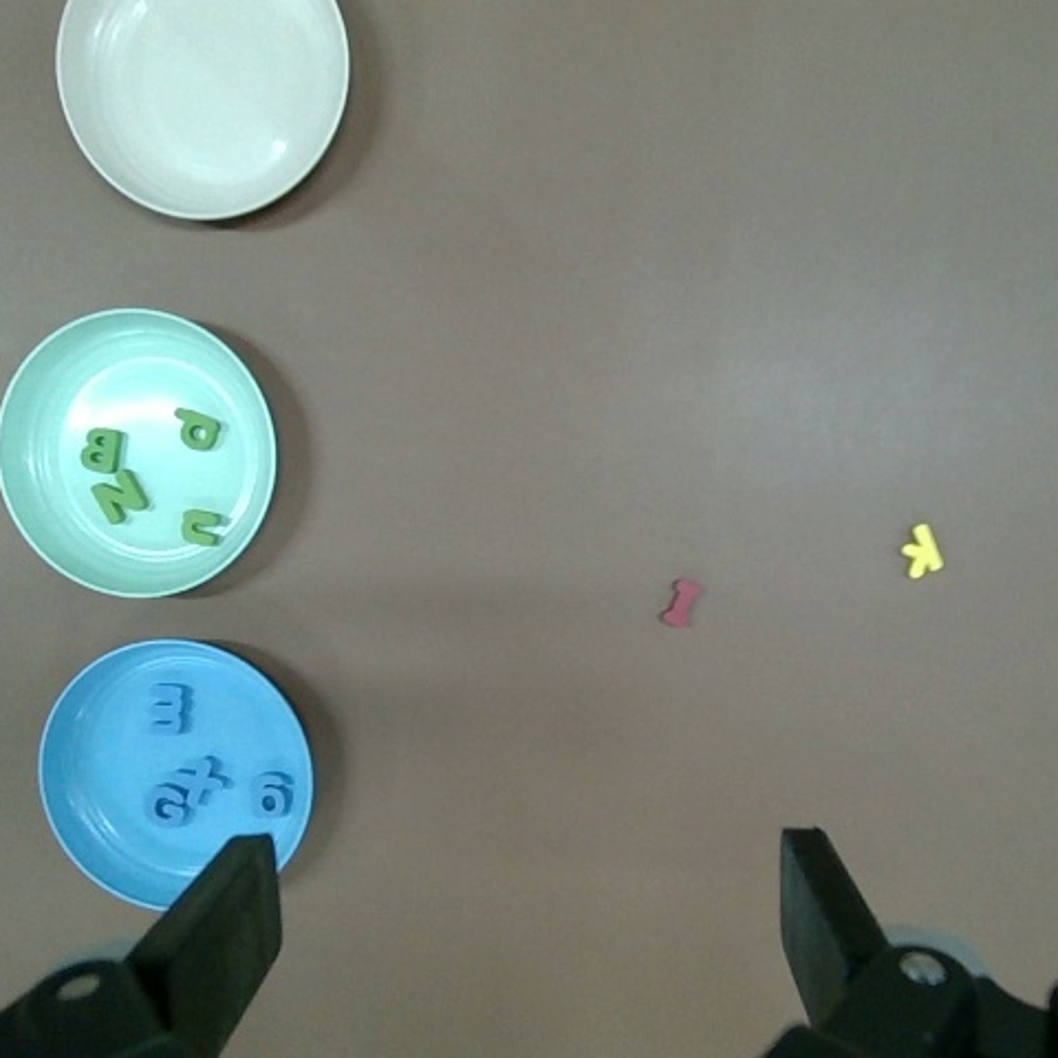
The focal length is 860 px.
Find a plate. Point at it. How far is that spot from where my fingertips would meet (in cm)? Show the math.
Where the fingertips would meet: pixel (532, 843), depth ≈ 16.4 cm
Plate: pixel (203, 104), depth ≈ 58.6 cm
Forward = object depth - fingertip depth = 58.6 - 16.4 = 42.2 cm
Right of the fingertips ≈ -25.6 cm
Down from the fingertips ≈ -35.6 cm
Distance = sqrt(forward^2 + right^2 + down^2) = sqrt(42.2^2 + (-25.6)^2 + (-35.6)^2) = 60.9 cm
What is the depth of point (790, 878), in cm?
14.1
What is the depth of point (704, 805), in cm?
60.6
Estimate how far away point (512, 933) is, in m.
0.620
